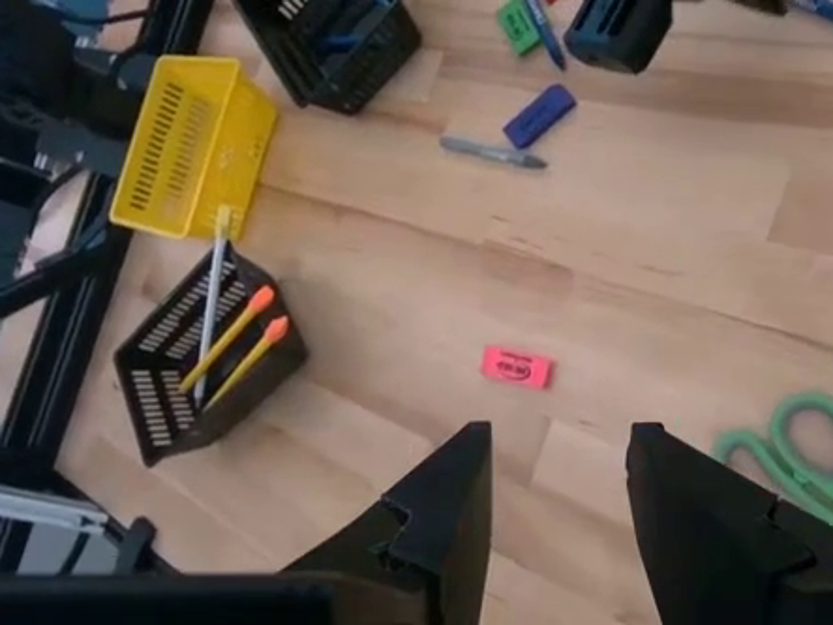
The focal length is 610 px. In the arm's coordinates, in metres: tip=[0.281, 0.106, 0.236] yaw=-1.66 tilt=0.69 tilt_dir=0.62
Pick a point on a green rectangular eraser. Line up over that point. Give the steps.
Green rectangular eraser: at (516, 34)
Where the gripper would land: (747, 436)
Offset right in the picture ≈ -0.139 m
Offset up in the picture ≈ 0.280 m
Picture right, in the arm's axes = (cos(yaw), sin(yaw)) = (cos(-1.66), sin(-1.66)) = (-0.089, -0.996)
Picture up, in the arm's axes = (-sin(yaw), cos(yaw)) = (0.996, -0.089)
Move = offset right × picture right + offset up × picture up = -0.139 × (-0.089, -0.996) + 0.280 × (0.996, -0.089) = (0.291, 0.114) m
New position = tip + move = (0.281, 0.106) + (0.291, 0.114) = (0.572, 0.220) m
Length of the move = √(0.291² + 0.114²) = 0.313 m
Lined up to begin with (within 0.02 m)? 0.313 ≥ 0.02, so no
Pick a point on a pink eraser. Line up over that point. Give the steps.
Pink eraser: at (511, 366)
Where the gripper would land: (747, 436)
Offset right in the picture ≈ -0.141 m
Offset up in the picture ≈ 0.044 m
Picture right, in the arm's axes = (cos(yaw), sin(yaw)) = (cos(-1.66), sin(-1.66)) = (-0.089, -0.996)
Picture up, in the arm's axes = (-sin(yaw), cos(yaw)) = (0.996, -0.089)
Move = offset right × picture right + offset up × picture up = -0.141 × (-0.089, -0.996) + 0.044 × (0.996, -0.089) = (0.056, 0.137) m
New position = tip + move = (0.281, 0.106) + (0.056, 0.137) = (0.337, 0.243) m
Length of the move = √(0.056² + 0.137²) = 0.148 m
Lined up to begin with (within 0.02 m)? 0.148 ≥ 0.02, so no
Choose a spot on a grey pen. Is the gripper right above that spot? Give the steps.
Grey pen: at (453, 143)
Where the gripper would land: (747, 436)
Offset right in the picture ≈ -0.192 m
Offset up in the picture ≈ 0.210 m
Picture right, in the arm's axes = (cos(yaw), sin(yaw)) = (cos(-1.66), sin(-1.66)) = (-0.089, -0.996)
Picture up, in the arm's axes = (-sin(yaw), cos(yaw)) = (0.996, -0.089)
Move = offset right × picture right + offset up × picture up = -0.192 × (-0.089, -0.996) + 0.210 × (0.996, -0.089) = (0.226, 0.173) m
New position = tip + move = (0.281, 0.106) + (0.226, 0.173) = (0.507, 0.279) m
Length of the move = √(0.226² + 0.173²) = 0.285 m
Lined up (within 0.02 m)? 0.285 ≥ 0.02, so no
